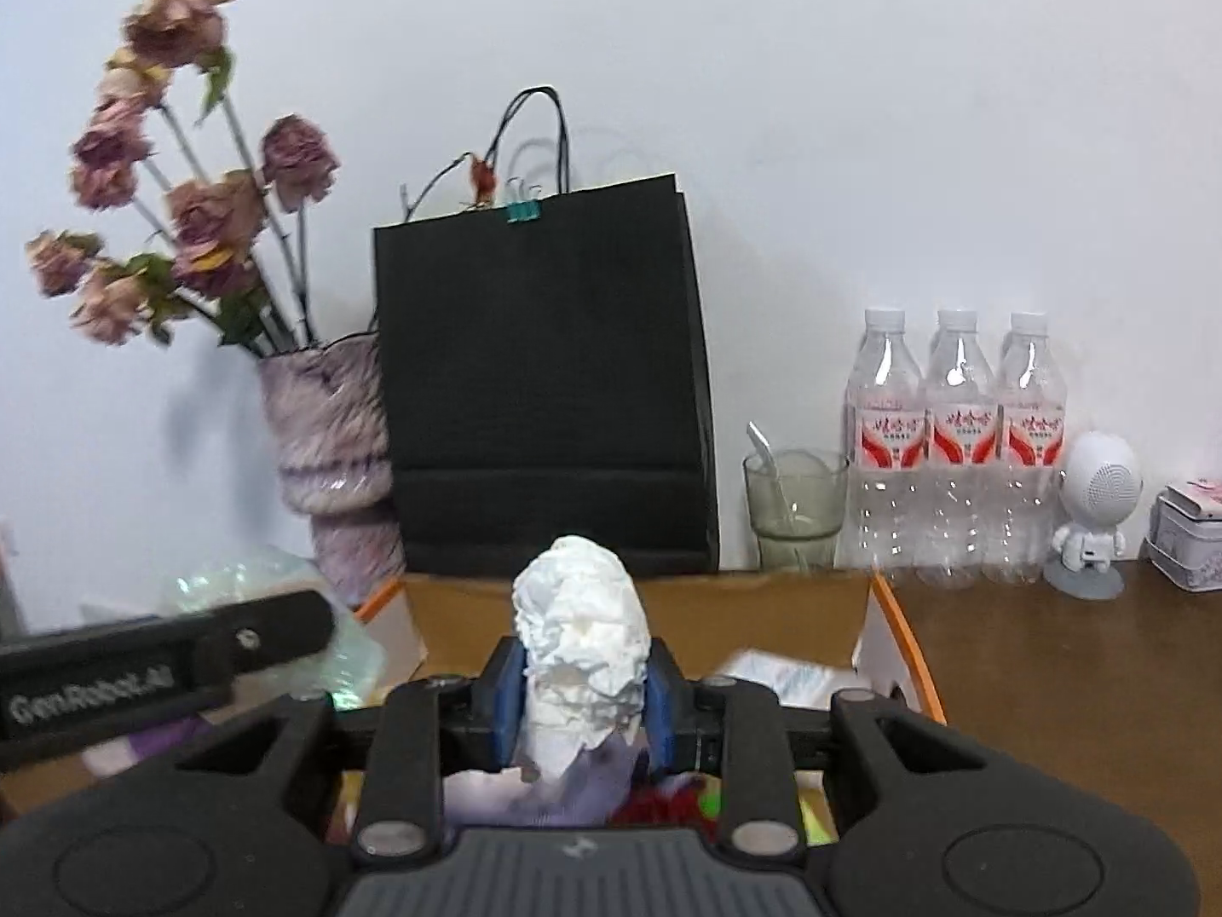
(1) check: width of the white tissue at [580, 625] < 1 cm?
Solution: Nope.
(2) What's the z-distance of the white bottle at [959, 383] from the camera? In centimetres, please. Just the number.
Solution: 41.6
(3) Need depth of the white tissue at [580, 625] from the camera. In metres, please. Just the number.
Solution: 0.124
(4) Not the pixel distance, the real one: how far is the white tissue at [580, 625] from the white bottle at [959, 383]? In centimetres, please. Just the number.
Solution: 42.8
